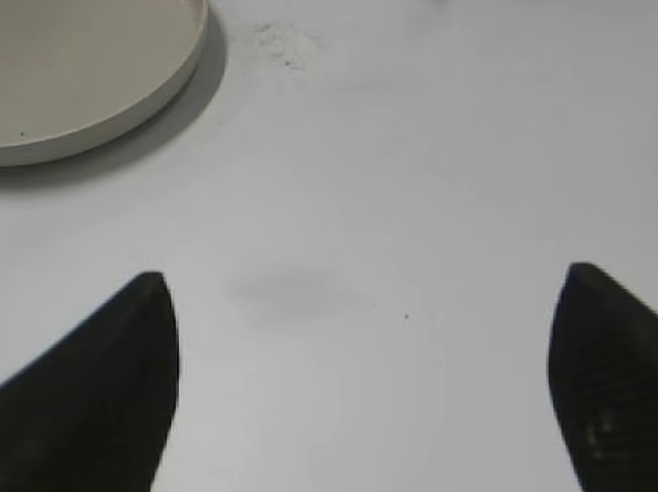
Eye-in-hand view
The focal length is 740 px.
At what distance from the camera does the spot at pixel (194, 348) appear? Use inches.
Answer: About 12.8 in.
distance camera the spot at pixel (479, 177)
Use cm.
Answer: About 35.4 cm.
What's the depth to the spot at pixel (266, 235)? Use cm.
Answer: About 34.9 cm.
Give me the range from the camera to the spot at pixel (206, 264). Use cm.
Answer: About 34.5 cm.
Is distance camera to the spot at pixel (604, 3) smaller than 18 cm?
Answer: No.
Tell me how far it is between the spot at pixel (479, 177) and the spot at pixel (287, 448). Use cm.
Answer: About 15.2 cm.
